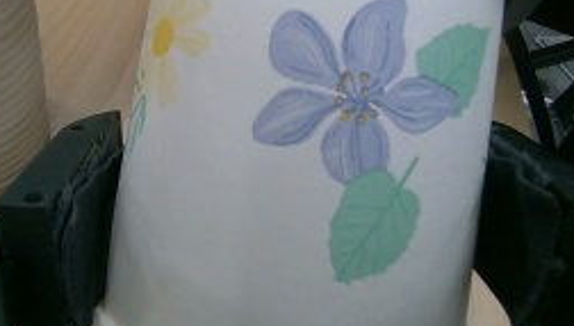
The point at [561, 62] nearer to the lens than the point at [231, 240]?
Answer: No
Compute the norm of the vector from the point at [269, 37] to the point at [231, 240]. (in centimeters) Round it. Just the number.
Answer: 3
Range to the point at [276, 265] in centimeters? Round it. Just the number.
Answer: 7
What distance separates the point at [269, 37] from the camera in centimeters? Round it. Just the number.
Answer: 7
